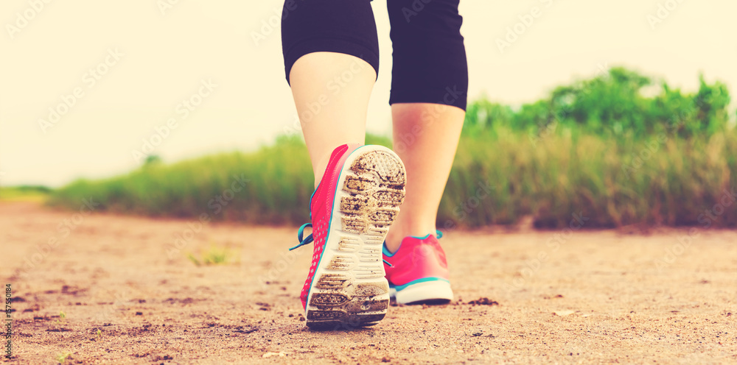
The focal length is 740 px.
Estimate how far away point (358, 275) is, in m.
0.938
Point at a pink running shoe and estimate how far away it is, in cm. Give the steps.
Pixel: (351, 237)
Endpoints: (335, 328), (368, 146)
Size in pixels = √((368 − 335)² + (328 − 146)²) = 185 px
True size ≈ 23.5 cm
Depth = focal length × true size ÷ size in pixels = 740 × 23.5 ÷ 185 = 94.0 cm
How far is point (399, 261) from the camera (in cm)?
118.8
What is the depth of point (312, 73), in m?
0.974
